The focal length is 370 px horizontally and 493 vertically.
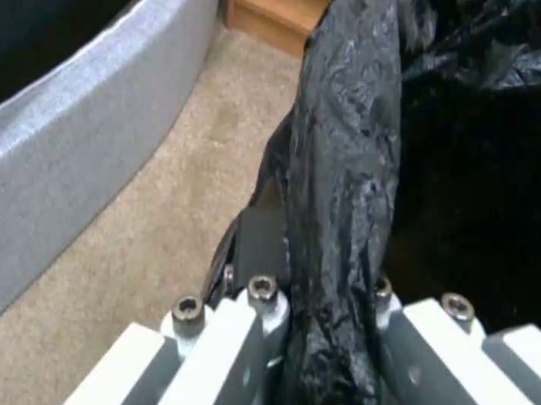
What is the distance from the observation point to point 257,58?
0.83 metres

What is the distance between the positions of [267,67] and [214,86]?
0.13 meters

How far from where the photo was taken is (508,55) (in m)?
0.17

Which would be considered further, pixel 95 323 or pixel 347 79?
pixel 95 323

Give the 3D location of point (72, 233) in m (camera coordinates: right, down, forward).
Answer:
(-0.280, 0.033, 0.519)

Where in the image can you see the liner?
[352,156]

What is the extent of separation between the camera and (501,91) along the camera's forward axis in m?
0.18

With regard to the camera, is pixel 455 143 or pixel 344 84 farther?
pixel 455 143

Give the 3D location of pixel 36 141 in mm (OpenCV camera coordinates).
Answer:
(-257, -50, 404)

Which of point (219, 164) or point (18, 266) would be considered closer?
point (18, 266)

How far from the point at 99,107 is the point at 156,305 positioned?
21.1 cm

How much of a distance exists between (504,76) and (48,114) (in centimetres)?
42.9

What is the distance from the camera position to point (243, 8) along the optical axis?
0.83 m

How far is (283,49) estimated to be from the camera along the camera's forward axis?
0.85 m

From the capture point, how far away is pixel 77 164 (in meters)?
0.47

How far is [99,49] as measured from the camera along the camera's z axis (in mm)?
470

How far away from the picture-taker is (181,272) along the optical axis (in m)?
0.54

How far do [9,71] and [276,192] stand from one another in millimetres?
394
